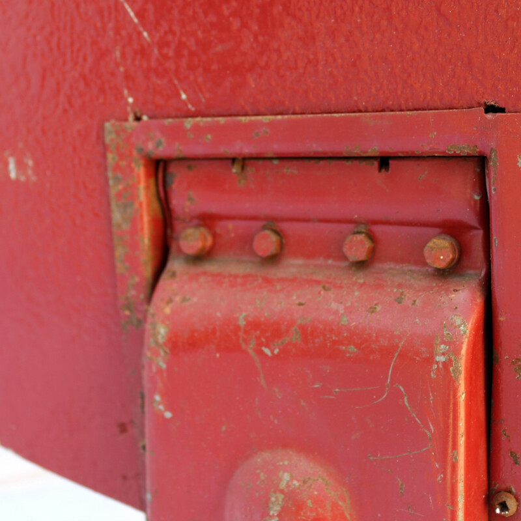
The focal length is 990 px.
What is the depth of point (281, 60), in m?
0.326
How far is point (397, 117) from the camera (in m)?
0.309
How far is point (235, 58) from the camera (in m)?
0.333
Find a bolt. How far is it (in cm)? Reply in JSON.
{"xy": [441, 251], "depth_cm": 31.0}
